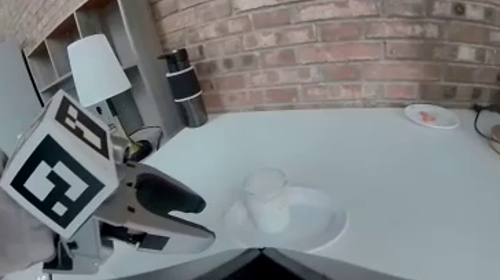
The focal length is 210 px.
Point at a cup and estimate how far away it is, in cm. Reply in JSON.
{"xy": [265, 198], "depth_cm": 25.4}
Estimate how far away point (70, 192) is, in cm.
10.5
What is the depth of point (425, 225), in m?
0.24
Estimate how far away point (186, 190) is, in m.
0.25
